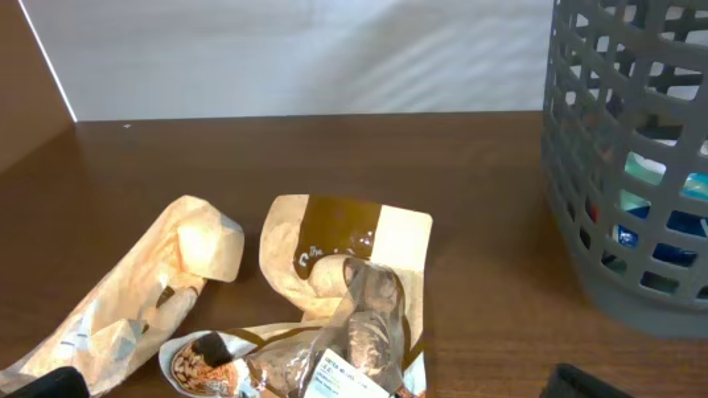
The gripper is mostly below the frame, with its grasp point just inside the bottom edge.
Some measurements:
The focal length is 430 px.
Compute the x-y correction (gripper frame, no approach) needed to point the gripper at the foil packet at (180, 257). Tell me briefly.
Move 11.7 centimeters to the left and 8.8 centimeters down.
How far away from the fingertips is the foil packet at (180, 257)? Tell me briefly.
26.7 centimeters.
